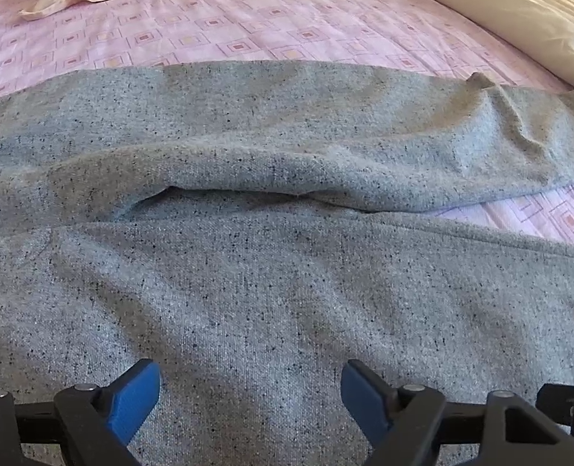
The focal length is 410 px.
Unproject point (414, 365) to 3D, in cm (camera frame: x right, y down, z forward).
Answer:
(6.6, 6.6, 19.4)

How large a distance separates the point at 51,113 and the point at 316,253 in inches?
8.76

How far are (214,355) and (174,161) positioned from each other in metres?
0.107

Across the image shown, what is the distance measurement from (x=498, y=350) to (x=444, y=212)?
0.098 meters

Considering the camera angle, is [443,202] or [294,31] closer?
[443,202]

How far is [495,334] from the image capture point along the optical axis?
8.30 inches

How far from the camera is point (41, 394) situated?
15.8 centimetres

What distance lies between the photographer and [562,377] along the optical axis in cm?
19.6

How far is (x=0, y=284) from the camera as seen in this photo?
0.191m

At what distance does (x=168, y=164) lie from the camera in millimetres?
217

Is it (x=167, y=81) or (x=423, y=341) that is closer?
(x=423, y=341)

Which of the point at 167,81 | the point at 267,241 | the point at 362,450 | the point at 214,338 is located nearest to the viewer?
the point at 362,450

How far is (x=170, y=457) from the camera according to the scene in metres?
0.157

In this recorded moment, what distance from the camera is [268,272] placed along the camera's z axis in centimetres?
22.1

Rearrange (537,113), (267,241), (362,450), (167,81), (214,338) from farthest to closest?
(537,113) → (167,81) → (267,241) → (214,338) → (362,450)

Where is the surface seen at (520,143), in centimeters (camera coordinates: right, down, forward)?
(21.7, -8.7, 33.0)

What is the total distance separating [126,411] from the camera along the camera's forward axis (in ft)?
0.327

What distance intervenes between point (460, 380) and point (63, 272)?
22.4cm

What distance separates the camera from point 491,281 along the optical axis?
233mm

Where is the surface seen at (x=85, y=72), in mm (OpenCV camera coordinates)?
(-169, -143, 302)

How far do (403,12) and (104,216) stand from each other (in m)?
0.522

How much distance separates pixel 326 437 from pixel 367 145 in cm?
18.6
